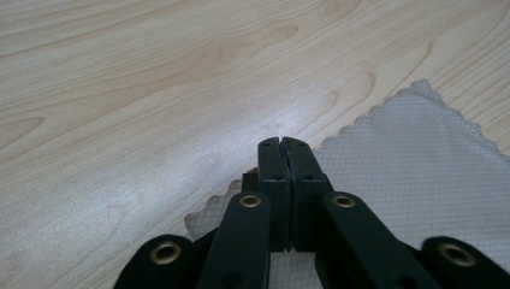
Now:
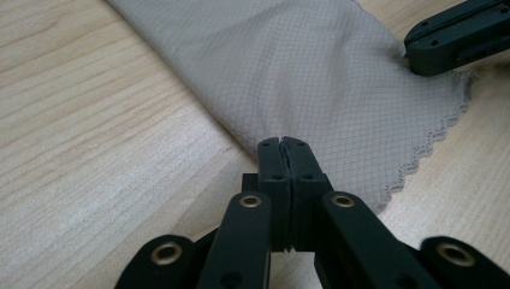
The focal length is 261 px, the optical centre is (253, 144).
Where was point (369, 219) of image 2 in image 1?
on the gripper
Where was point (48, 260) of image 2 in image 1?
out of view
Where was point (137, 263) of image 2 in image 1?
on the gripper
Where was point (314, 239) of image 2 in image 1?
on the gripper
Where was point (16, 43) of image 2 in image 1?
out of view
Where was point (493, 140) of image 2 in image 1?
out of view
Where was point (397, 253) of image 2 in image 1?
on the gripper
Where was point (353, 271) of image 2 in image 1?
on the gripper
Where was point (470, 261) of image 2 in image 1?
on the gripper
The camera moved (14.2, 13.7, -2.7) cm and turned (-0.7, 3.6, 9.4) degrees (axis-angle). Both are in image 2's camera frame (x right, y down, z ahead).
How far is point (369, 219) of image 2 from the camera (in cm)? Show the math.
In image 1: it moves with the camera, so can't triangulate
Depth: about 5.9 cm
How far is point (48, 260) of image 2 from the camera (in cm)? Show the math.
In image 1: out of view, so can't triangulate
Depth: about 8.9 cm
